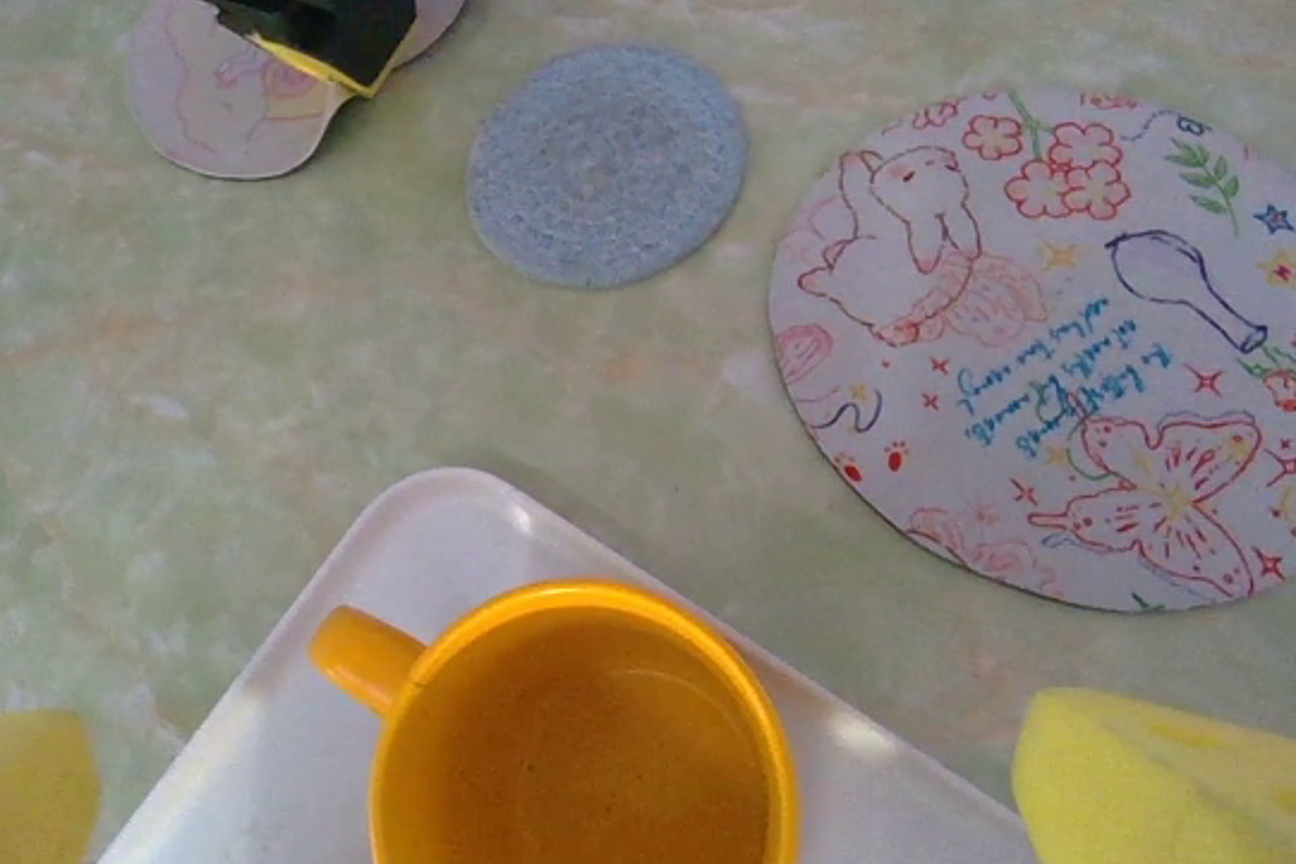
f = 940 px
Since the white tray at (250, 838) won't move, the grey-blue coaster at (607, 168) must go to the left in the image to meet it.
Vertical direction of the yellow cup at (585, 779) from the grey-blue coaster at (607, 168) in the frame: down
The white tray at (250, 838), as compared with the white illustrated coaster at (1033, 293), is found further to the left in the image.
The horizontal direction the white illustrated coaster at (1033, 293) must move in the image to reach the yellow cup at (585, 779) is left.
